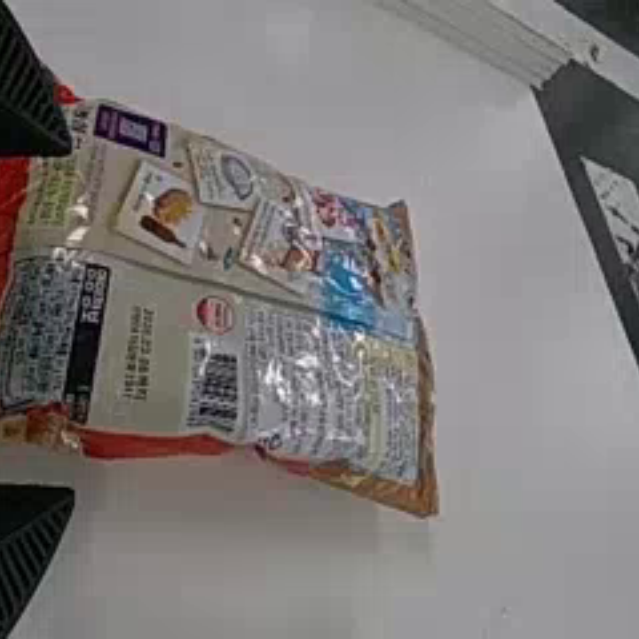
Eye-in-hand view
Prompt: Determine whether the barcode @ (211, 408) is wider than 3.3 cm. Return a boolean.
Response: false

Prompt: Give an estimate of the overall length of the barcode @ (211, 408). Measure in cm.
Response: 2.7 cm

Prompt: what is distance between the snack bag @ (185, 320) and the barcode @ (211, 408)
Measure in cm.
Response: 3.4 cm

